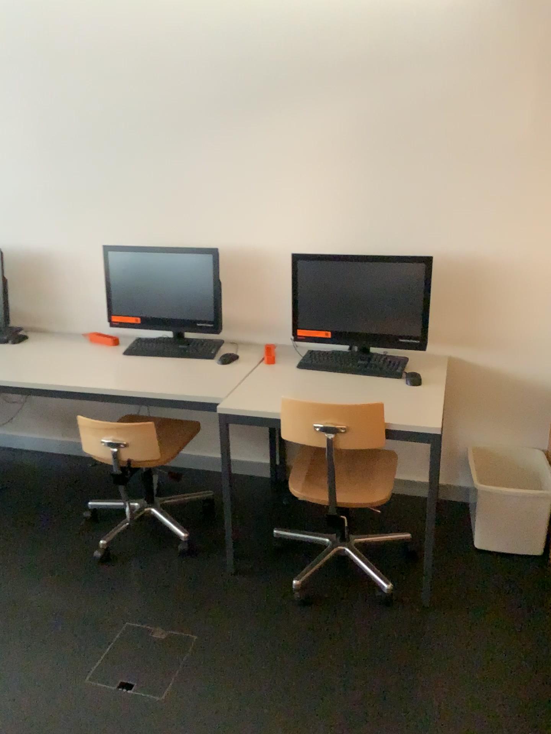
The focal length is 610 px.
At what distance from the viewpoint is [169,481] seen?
312 centimetres

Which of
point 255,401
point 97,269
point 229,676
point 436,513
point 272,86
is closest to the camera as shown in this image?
point 229,676

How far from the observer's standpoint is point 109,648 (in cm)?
211

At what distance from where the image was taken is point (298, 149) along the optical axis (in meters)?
2.68

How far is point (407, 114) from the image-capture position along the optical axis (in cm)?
251

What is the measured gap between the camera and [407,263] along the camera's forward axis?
2.50 meters

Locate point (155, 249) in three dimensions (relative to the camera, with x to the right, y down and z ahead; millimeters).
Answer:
(-576, -529, 2969)

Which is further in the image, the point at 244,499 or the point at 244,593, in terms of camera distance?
the point at 244,499

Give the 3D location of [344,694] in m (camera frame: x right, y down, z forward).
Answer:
(0.22, 1.04, 1.90)

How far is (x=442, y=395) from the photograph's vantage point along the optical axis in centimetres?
278

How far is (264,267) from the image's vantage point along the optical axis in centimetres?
289

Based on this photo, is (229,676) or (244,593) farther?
(244,593)

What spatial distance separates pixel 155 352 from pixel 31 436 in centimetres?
116

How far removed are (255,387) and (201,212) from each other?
966mm

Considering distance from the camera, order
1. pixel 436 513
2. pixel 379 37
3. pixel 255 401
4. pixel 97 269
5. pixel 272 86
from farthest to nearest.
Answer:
pixel 97 269 → pixel 436 513 → pixel 272 86 → pixel 379 37 → pixel 255 401

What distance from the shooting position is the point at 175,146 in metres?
2.83

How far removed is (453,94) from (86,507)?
2.42 meters

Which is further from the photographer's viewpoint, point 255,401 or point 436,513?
point 436,513

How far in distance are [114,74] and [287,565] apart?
2.30 metres

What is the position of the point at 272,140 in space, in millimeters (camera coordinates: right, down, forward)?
(-7, -959, 2697)

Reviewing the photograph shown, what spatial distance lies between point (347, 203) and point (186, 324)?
92 cm

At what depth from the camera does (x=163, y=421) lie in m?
2.60

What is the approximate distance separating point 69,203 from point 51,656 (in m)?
2.06
